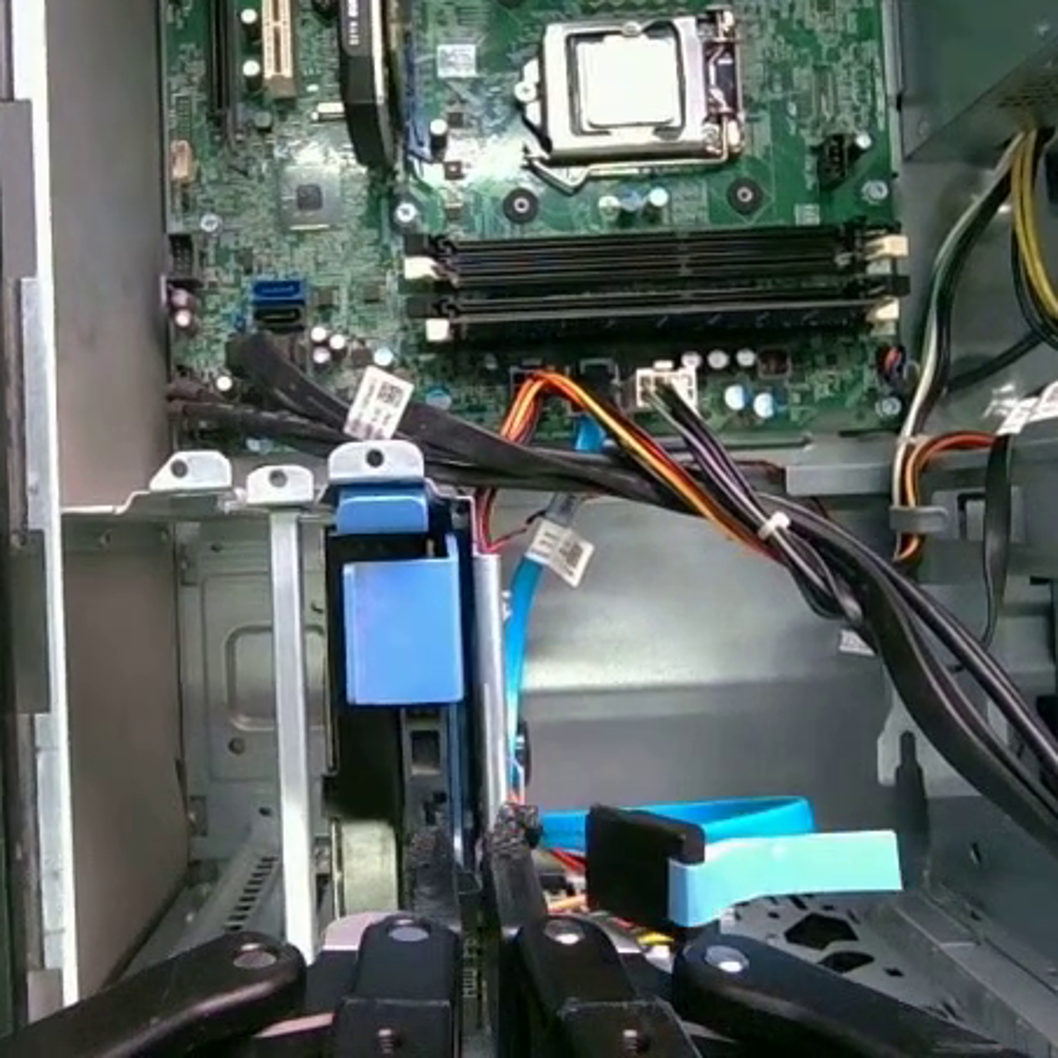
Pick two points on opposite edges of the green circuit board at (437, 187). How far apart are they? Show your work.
Actual size ≈ 24.2 cm
Endpoints: (169, 187), (892, 187)
Apparent size = 892 - 169 = 723 px
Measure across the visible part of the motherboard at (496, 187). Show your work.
Actual size ≈ 24.2 cm
Endpoints: (167, 187), (892, 187)
Apparent size = 892 - 167 = 725 px
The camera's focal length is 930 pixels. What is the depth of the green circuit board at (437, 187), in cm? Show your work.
Distance from the camera = focal length * actual size / apparent size = 930 * 24.2 / 723 = 31.1 cm
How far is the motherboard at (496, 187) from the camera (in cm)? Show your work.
Distance from the camera = focal length * actual size / apparent size = 930 * 24.2 / 725 = 31.0 cm
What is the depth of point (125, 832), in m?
0.247
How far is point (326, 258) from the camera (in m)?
0.310
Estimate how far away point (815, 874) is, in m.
0.123
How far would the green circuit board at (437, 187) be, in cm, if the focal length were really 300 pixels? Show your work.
Distance from the camera = focal length * actual size / apparent size = 300 * 24.2 / 723 = 10.0 cm
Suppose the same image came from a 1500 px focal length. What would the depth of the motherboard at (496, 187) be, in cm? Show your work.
Distance from the camera = focal length * actual size / apparent size = 1500 * 24.2 / 725 = 50.1 cm
